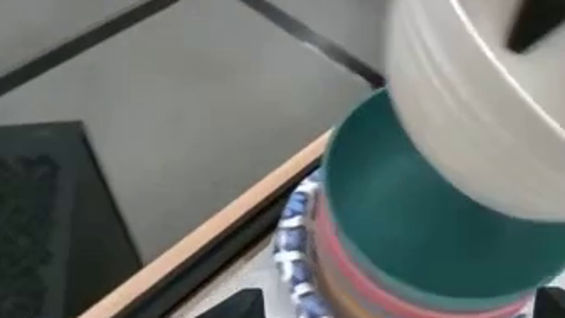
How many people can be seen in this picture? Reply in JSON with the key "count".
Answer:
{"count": 0}
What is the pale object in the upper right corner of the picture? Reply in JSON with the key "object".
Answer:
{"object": "bowl"}
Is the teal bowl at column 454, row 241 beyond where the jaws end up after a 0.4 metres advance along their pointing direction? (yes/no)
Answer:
No
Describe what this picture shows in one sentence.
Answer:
A cream-white bowl is tilted above a teal bowl that sits on a stack with pink and orange-yellow ones, beside a blue-and-white patterned rim, with grey tiles behind.
